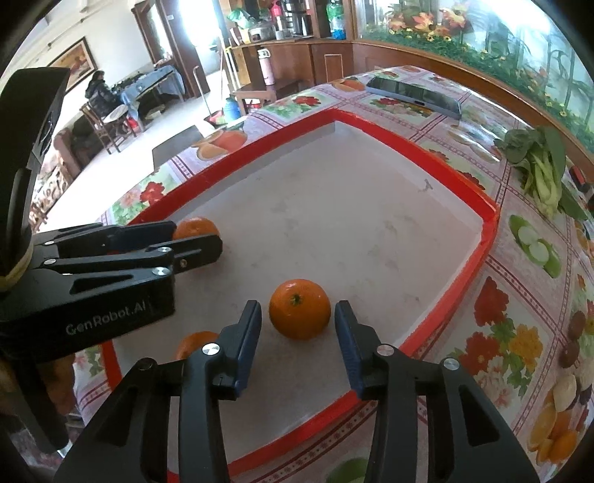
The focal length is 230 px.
**Let's figure out how wide the stem-up orange is.**
3.3 cm.

**what depth is the stem-up orange at**
11.1 cm.

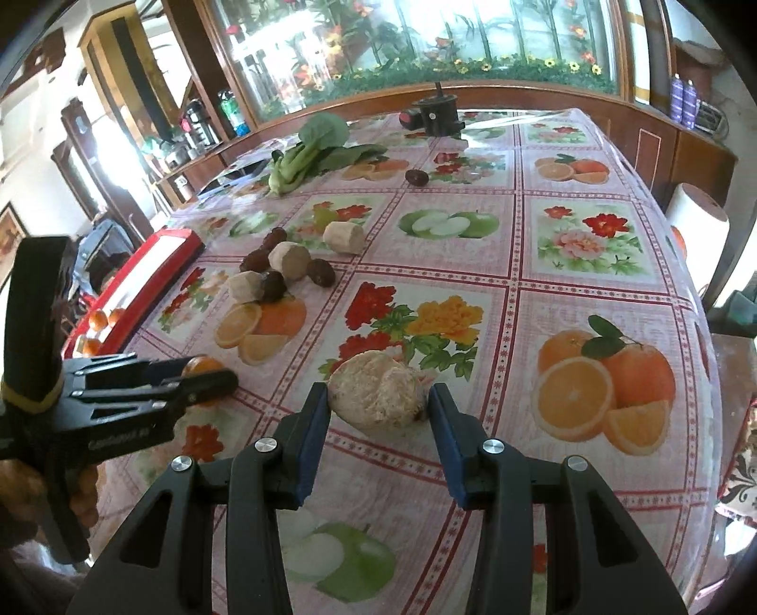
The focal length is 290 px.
**Let's figure out how wide the pale beige chunk is.**
3.7 cm.

**what depth is the orange at**
16.7 cm.

